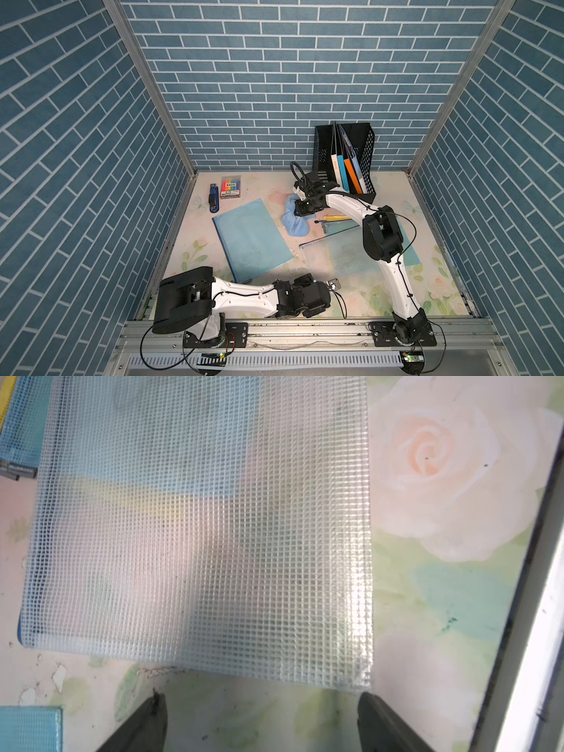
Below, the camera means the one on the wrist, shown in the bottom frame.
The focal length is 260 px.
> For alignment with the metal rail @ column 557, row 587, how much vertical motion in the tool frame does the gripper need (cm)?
Approximately 3.0 centimeters up.
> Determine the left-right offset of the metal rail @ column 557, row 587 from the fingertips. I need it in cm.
Roughly 12.0 centimeters to the right for the metal rail @ column 557, row 587.
